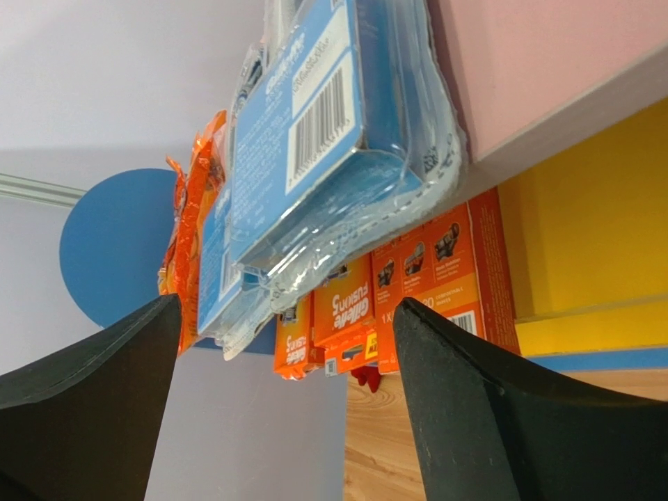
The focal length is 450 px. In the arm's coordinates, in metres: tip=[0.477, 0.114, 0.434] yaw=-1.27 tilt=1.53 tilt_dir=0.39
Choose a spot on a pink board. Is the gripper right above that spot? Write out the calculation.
Pink board: at (578, 74)
Spot straight below the gripper: (597, 358)
Error right in the image ≈ 0.099 m, ignoring height (the point only appears left of the landing spot because of the viewpoint)
Error up in the image ≈ -0.001 m
Image right, in the arm's axes = (cos(yaw), sin(yaw)) = (cos(-1.27), sin(-1.27)) = (0.296, -0.955)
Image up, in the arm's axes = (-sin(yaw), cos(yaw)) = (0.955, 0.296)
Move = error right × image right + error up × image up = 0.099 × (0.296, -0.955) + (-0.001) × (0.955, 0.296) = (0.028, -0.095) m
Target = tip + move = (0.477, 0.114) + (0.028, -0.095) = (0.505, 0.019) m
Length of the move = √(0.028² + (-0.095)²) = 0.099 m
Lined up (within 0.02 m)? 0.099 ≥ 0.02, so no
